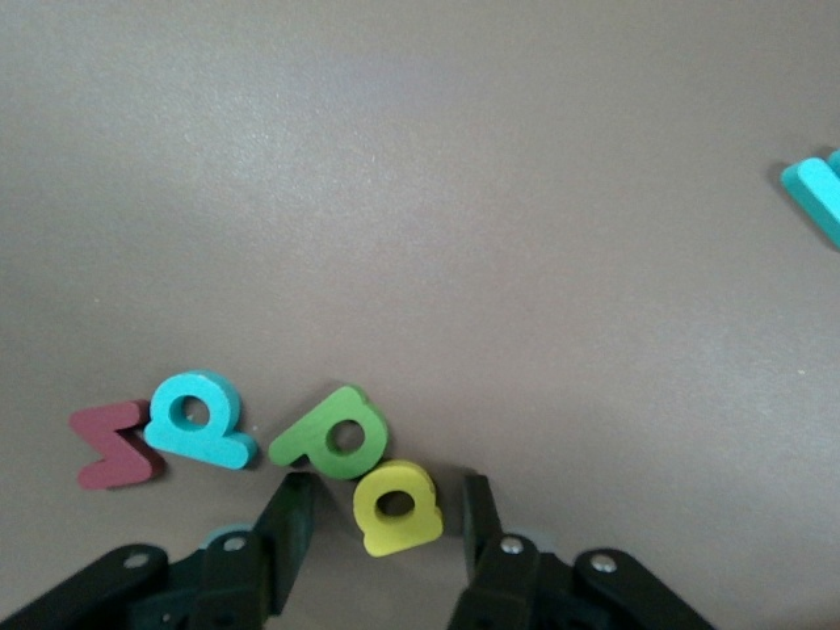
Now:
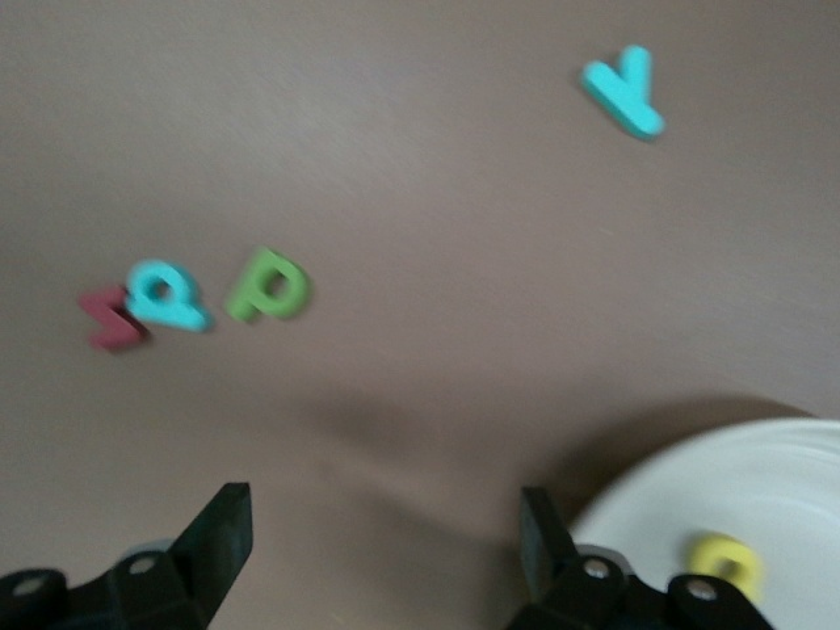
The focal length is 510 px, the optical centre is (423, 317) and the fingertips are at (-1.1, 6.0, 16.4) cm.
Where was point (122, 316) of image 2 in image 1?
[133, 445]
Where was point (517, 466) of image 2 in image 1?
out of view
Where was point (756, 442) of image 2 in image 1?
out of view
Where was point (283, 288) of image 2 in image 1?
[354, 438]
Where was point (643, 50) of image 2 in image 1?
out of view
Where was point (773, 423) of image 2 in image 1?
out of view
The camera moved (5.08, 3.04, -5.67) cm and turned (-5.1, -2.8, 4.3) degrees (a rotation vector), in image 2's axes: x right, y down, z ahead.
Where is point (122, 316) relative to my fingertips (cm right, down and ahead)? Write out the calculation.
In image 1: (133, 445)
Lens distortion: small
Corrected for the turn = (133, 445) rotated by (5.1, 2.8, -4.3) degrees = (178, 414)
Parallax in y = 414 - 316 = 98 px
Pixels from centre = 414 - 317 = 97 px
Depth = (focal length * move down - pixels from centre * move ahead) / parallax = (510 * 3.04 - 97 * (-5.67)) / 98 = (1550.4 - (-549.99)) / 98 = 2100.39 / 98 = 21.4 cm
Right of the camera: about -12.8 cm
Down from the camera: about 0.0 cm
Offset = (right, down, depth) - fingertips = (-12.8, 0.0, 21.4) - (-1.1, 6.0, 16.4) = (-11.7, -6.0, 5.0) cm
Would closing now pinch that exact spot? no
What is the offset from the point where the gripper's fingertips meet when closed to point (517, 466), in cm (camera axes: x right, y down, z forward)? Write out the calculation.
In image 1: out of view, so can't triangulate
Depth by eye: about 21.7 cm
Right of the camera = (x - centre x) * depth / focal length = (517 - 423) * 21.7 / 510 = 4.0 cm
Down from the camera = (y - centre y) * depth / focal length = (466 - 317) * 21.7 / 510 = 6.3 cm
Offset = (right, down, depth) - fingertips = (4.0, 6.3, 21.7) - (-1.1, 6.0, 16.4) = (5.1, 0.3, 5.3) cm
Would closing now pinch that exact spot? no
